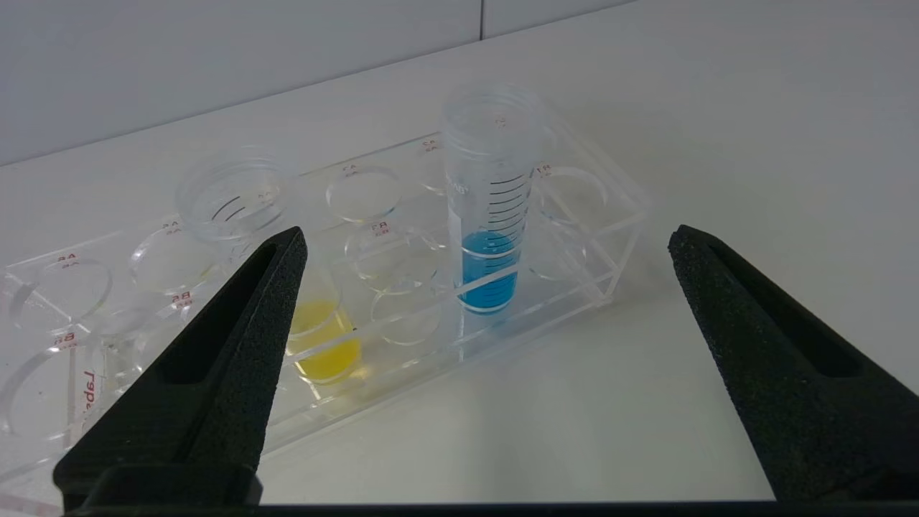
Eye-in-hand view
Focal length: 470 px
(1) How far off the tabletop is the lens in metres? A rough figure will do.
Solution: 0.21 meters
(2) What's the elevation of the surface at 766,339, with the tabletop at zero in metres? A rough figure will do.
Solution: 0.13 meters
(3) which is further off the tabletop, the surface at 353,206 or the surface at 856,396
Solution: The surface at 856,396
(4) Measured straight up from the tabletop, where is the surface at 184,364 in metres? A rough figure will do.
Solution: 0.14 meters
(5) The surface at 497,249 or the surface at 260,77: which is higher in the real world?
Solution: The surface at 497,249
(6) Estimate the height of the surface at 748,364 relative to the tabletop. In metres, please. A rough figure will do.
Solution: 0.13 meters
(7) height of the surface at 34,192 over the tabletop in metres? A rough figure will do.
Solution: 0.00 meters
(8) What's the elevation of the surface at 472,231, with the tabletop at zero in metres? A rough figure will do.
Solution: 0.08 meters
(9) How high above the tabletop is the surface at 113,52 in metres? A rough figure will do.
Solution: 0.05 meters
